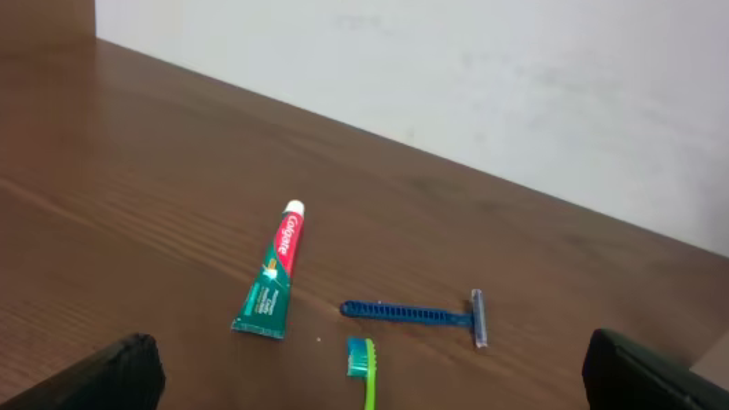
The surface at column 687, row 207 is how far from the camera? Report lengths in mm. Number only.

576

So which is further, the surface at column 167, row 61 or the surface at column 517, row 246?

surface at column 167, row 61

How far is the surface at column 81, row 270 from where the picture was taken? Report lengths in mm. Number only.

304

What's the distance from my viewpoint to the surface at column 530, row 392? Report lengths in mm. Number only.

318

